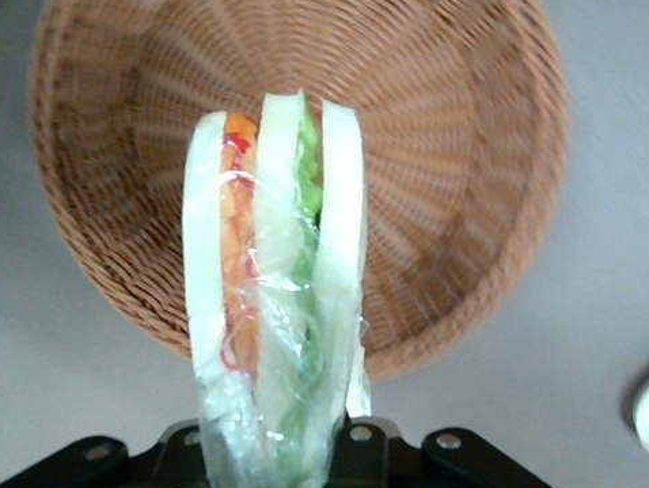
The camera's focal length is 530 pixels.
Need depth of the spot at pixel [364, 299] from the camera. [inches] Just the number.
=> 13.5
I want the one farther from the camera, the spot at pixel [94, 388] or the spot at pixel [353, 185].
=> spot at pixel [94, 388]
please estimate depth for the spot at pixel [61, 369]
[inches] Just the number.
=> 16.5
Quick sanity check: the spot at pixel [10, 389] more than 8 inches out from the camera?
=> yes
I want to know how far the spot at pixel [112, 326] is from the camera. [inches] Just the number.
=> 15.8
